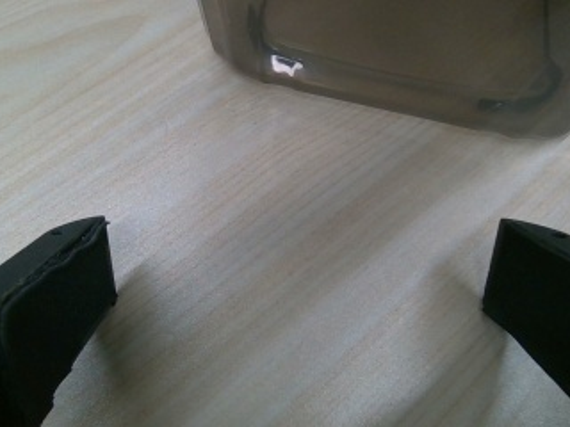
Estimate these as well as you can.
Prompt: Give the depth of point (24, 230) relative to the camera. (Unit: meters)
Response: approximately 0.104 meters

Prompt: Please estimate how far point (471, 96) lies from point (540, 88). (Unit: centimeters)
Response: approximately 2.5 centimeters

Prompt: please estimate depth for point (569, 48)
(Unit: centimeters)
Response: approximately 14.5 centimeters

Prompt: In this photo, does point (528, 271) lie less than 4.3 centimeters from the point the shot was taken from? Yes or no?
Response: no

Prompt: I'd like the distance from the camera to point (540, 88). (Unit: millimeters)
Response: approximately 135 millimeters

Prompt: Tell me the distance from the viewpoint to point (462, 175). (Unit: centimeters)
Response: approximately 11.9 centimeters

